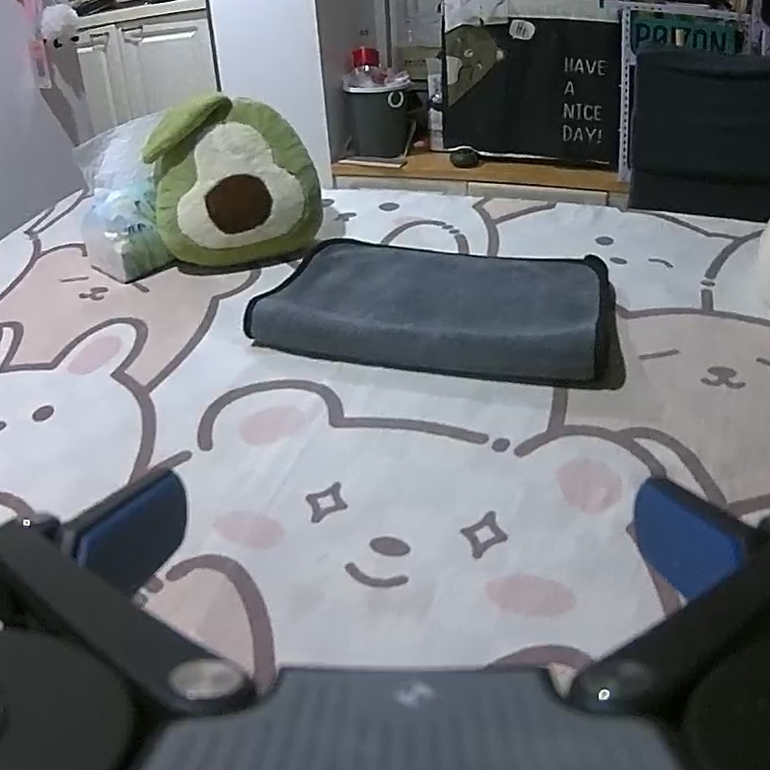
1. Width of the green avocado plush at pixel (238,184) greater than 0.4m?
nope
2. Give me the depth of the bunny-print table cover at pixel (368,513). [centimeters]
42.2cm
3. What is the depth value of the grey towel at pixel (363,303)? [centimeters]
61.4cm
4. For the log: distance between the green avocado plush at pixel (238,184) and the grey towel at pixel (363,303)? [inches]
7.8in
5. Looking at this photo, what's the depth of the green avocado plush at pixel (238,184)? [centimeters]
69.0cm
